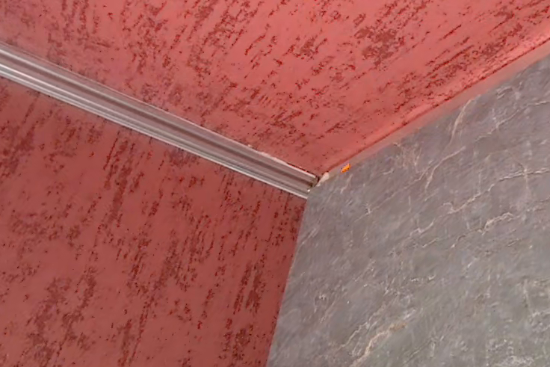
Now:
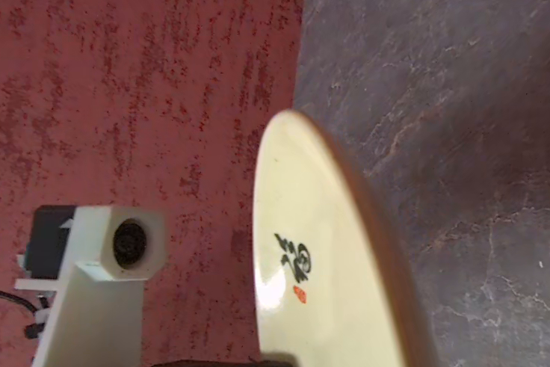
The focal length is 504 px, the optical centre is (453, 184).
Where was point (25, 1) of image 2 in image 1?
[83, 220]
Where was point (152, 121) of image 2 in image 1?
[159, 319]
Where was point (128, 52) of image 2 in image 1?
[153, 261]
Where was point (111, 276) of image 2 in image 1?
moved
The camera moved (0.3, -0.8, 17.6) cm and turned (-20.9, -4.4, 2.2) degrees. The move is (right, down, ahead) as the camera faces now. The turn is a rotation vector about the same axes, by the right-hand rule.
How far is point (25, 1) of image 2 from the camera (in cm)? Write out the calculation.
In image 1: (83, 220)
Lens distortion: small, but non-square pixels can throw off triangulation
Estimated depth ~ 58.1 cm
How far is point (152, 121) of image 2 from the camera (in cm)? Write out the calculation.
In image 1: (159, 319)
Lens distortion: small, but non-square pixels can throw off triangulation
Estimated depth ~ 65.7 cm
